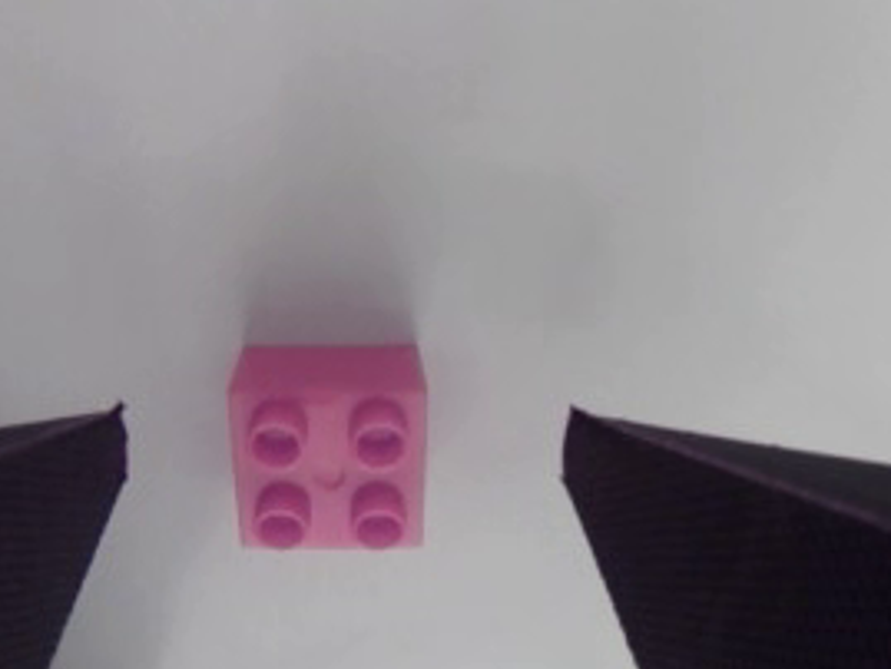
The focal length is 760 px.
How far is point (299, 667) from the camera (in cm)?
15.3
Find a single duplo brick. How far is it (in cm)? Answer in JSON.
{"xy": [329, 448], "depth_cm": 11.6}
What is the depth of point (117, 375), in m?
0.14
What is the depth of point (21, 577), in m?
0.07
